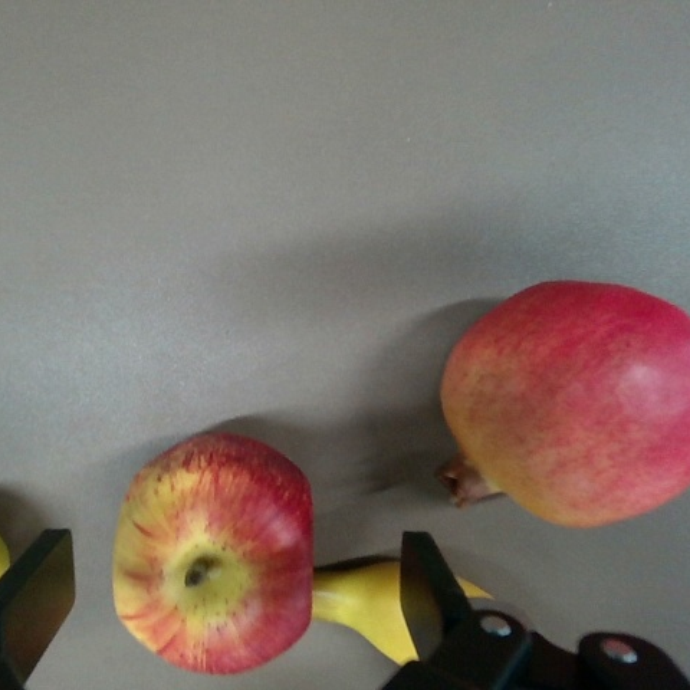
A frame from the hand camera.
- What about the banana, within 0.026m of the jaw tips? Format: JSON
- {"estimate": false}
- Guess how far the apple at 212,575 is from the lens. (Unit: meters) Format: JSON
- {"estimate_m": 0.164}
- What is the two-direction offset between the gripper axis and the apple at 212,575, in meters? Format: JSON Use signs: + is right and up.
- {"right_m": -0.007, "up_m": -0.004}
